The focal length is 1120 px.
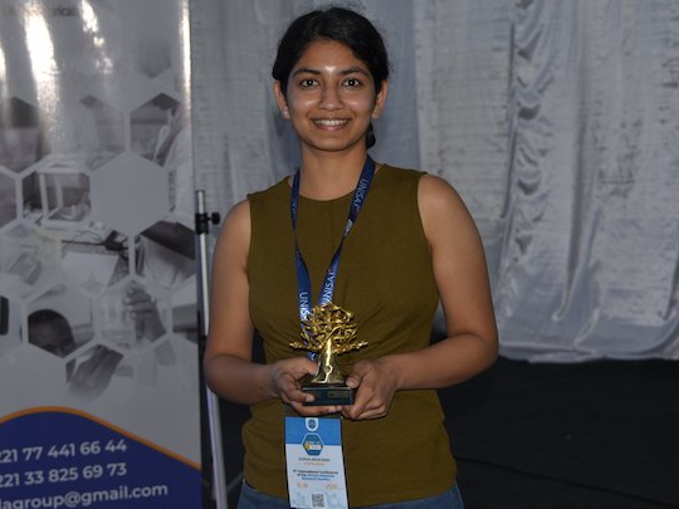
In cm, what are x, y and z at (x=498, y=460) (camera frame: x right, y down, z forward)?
(62, 80, 435)

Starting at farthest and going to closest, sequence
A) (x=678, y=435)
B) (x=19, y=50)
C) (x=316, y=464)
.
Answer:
(x=678, y=435), (x=19, y=50), (x=316, y=464)

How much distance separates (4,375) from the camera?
2906mm

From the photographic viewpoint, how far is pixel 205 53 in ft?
25.8

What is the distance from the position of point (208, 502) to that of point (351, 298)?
219 centimetres

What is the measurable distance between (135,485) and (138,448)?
10 cm

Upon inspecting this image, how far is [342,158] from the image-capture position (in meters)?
1.68

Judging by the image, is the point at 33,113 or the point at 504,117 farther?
the point at 504,117

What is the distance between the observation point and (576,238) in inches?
249

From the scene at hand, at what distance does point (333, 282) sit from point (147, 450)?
62.2 inches

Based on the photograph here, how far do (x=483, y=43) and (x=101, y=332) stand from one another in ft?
13.5

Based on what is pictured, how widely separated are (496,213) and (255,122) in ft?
6.78

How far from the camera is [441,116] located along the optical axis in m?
6.77

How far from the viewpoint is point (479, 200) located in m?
6.65

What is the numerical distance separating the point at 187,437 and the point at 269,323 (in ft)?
4.86

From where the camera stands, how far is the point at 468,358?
162cm

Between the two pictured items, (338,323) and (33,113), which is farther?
(33,113)

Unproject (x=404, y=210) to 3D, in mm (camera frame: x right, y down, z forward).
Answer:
(94, -64, 1618)

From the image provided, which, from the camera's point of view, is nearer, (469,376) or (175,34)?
(469,376)

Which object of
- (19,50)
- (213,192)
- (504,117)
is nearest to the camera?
(19,50)

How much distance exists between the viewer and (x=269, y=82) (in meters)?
7.62

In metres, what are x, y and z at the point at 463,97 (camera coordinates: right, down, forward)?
(0.74, -0.94, 6.65)

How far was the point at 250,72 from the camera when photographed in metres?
7.80
